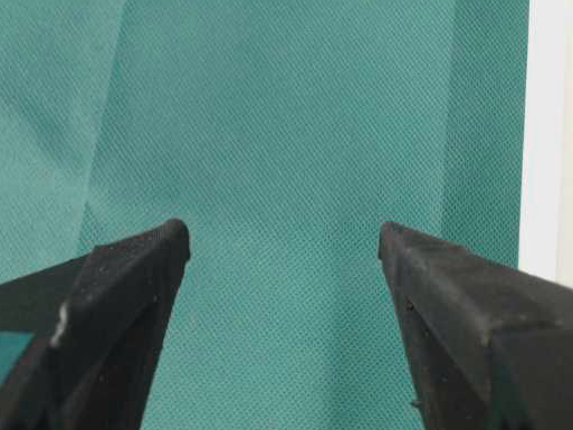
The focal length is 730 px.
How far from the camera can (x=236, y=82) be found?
244 millimetres

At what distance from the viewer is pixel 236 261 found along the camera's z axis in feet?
0.77

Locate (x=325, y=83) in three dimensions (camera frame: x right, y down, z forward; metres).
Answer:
(0.013, -0.045, 0.246)

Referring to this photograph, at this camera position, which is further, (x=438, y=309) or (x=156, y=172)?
(x=156, y=172)

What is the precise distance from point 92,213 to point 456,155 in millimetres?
122

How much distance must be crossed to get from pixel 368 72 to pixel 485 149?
1.89 inches

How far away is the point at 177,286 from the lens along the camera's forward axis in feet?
0.50

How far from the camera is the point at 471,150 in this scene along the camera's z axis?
246 millimetres

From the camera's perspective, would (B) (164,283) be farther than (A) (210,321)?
No

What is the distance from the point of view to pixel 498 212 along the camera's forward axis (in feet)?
0.80

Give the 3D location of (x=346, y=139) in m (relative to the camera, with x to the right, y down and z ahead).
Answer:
(0.020, -0.026, 0.244)

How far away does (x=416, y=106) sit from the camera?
0.25 metres

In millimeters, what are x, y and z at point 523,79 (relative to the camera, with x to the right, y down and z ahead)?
(83, -47, 251)

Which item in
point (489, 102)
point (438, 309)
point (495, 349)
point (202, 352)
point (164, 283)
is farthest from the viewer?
point (489, 102)

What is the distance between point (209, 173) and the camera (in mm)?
238

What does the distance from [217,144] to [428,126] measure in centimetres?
7.2

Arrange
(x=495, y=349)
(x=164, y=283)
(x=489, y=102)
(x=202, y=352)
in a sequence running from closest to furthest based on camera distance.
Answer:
1. (x=495, y=349)
2. (x=164, y=283)
3. (x=202, y=352)
4. (x=489, y=102)

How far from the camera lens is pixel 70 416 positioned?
114 mm

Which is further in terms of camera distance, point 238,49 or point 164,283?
point 238,49

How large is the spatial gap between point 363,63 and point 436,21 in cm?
3.0

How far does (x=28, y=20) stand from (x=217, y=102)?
0.07 meters

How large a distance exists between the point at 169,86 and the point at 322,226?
0.07 metres

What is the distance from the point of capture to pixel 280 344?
0.757 ft
